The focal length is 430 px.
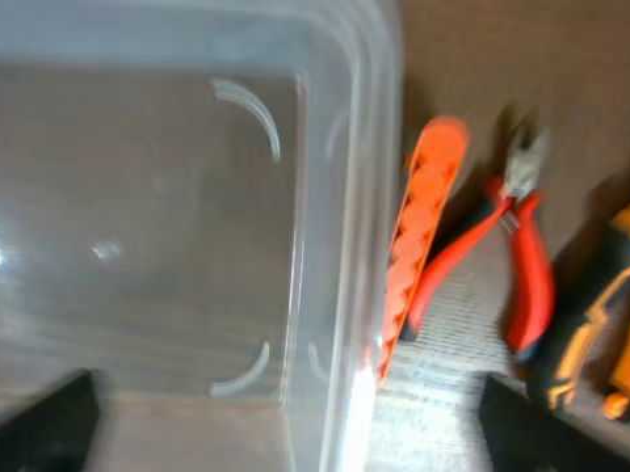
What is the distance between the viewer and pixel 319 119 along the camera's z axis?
0.184 m

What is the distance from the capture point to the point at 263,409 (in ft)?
0.725

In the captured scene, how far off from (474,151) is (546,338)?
0.096 m

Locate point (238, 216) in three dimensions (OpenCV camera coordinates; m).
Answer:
(-0.035, -0.009, 0.192)

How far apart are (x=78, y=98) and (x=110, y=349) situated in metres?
0.119

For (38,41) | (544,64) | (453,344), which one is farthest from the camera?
(453,344)

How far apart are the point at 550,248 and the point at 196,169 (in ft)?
0.556

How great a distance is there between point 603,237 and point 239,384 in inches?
7.34

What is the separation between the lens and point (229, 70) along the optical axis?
17.5 cm

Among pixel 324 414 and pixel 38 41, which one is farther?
pixel 324 414

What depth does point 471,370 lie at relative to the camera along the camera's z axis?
22.4 centimetres

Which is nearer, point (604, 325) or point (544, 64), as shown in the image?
point (544, 64)

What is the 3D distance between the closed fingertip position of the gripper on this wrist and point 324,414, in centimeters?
14.4

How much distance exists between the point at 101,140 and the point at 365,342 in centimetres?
15.6

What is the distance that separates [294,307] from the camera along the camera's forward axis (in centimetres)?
20.7

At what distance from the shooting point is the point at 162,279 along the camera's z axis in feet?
0.646

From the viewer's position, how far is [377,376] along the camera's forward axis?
0.219 meters

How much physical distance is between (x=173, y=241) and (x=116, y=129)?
0.181 ft

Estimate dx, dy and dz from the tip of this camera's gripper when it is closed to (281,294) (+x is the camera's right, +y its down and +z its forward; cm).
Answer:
(-0.9, -0.6, 11.0)

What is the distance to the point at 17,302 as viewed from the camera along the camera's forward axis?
0.193 meters

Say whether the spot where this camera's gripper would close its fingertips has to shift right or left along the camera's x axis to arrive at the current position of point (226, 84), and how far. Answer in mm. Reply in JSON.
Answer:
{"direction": "left", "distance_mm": 30}

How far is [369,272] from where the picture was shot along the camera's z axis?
0.205 m

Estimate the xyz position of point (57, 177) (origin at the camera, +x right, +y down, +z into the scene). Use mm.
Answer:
(-114, -26, 180)

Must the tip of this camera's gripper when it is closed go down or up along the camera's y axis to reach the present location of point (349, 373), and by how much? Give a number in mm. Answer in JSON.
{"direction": "down", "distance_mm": 36}

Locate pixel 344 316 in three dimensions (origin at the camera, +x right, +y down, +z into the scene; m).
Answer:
(0.014, 0.039, 0.210)

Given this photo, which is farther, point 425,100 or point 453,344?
point 453,344

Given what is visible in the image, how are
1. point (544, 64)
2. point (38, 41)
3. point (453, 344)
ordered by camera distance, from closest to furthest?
point (38, 41)
point (544, 64)
point (453, 344)
